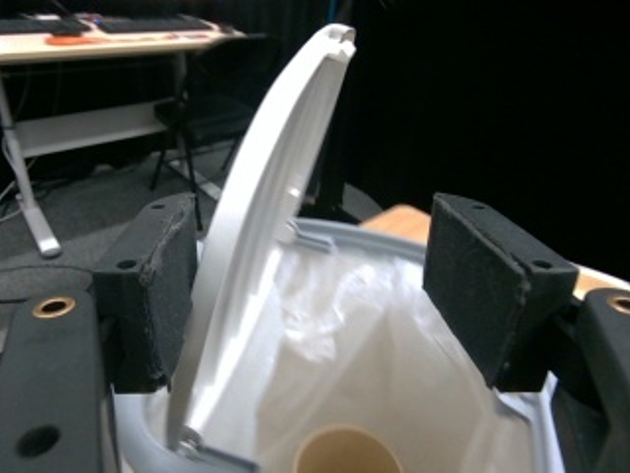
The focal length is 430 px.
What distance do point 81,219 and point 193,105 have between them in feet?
2.384

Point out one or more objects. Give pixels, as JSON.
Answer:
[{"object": "lid", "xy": [260, 227]}]

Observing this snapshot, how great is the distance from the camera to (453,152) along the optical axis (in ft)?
4.593

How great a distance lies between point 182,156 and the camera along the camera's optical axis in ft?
7.348

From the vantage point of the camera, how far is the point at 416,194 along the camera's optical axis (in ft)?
5.138

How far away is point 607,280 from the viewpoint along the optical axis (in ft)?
1.628

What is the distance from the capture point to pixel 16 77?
5.444 feet

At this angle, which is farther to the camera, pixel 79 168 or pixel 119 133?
pixel 79 168

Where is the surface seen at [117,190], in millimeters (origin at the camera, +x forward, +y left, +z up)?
(2093, 1003, 235)

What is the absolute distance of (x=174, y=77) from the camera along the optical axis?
6.859ft

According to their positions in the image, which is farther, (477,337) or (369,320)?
(369,320)

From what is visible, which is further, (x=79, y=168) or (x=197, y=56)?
(x=79, y=168)

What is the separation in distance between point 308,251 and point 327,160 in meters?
1.530

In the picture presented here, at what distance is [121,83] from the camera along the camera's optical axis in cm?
196.0

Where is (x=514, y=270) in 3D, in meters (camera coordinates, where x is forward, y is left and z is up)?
(0.080, -0.036, -0.006)

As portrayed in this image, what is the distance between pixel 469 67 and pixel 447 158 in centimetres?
27.9

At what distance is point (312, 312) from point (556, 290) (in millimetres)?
207

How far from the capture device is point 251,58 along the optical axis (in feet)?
5.758
